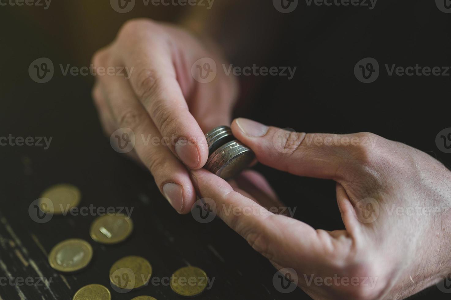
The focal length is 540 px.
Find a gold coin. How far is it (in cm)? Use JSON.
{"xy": [111, 228], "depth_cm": 27.5}
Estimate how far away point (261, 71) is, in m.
0.38
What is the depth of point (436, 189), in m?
0.23
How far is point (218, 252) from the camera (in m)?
0.27
